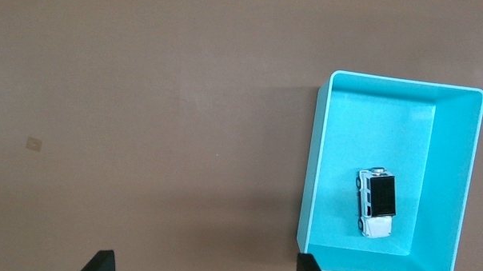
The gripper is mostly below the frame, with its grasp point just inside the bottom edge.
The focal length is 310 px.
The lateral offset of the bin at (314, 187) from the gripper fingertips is 146 millimeters right.
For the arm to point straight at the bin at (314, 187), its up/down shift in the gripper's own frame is 37 millimeters down.
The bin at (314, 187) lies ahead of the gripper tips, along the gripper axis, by 310 millimeters.
